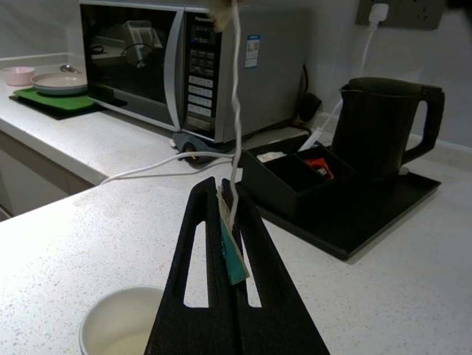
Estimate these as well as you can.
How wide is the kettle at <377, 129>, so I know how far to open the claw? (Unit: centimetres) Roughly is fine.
Approximately 17 centimetres
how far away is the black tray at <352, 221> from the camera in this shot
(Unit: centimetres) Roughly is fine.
Approximately 58 centimetres
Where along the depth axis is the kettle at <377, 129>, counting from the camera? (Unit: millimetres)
Approximately 616 millimetres
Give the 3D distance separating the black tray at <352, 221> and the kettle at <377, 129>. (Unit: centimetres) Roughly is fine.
Approximately 16 centimetres
